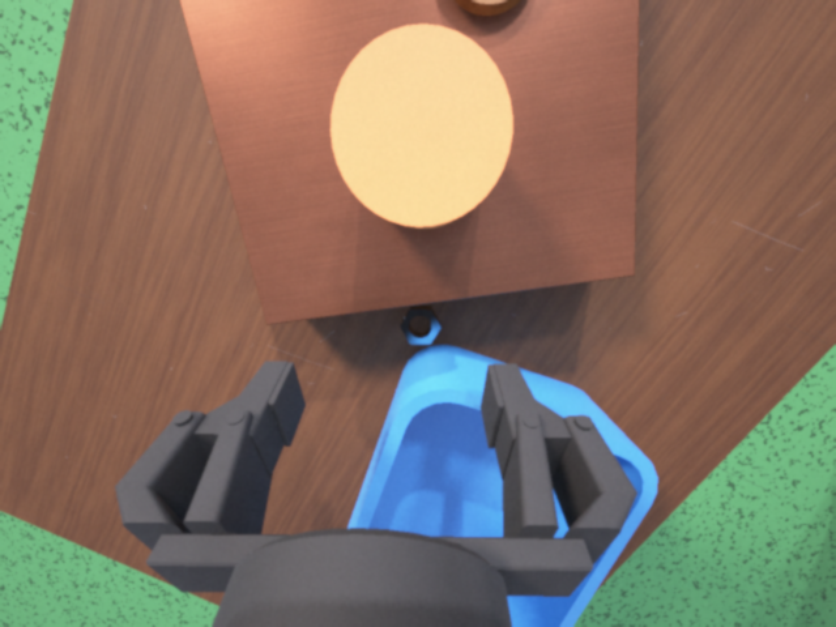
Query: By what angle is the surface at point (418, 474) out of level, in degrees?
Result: 0
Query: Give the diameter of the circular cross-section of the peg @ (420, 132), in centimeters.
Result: 5.0
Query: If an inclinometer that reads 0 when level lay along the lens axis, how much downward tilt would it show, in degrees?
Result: 76
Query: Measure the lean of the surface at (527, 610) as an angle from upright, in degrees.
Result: 0
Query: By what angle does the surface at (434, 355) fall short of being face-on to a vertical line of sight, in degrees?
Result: 90
